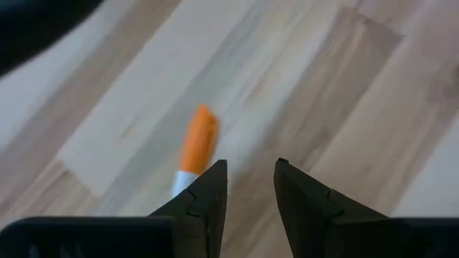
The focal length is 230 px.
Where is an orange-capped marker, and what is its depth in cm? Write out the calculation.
Position in the image: (196, 143)
Edges: (182, 149), (212, 157)
Apparent span = √((212 - 182)² + (157 - 149)²) = 31 px
Physical span ≈ 1.8 cm
Depth = focal length × physical span / apparent span = 230 × 1.8 / 31 = 13.4 cm
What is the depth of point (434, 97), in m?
0.124
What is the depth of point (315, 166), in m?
0.126
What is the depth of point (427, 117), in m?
0.123
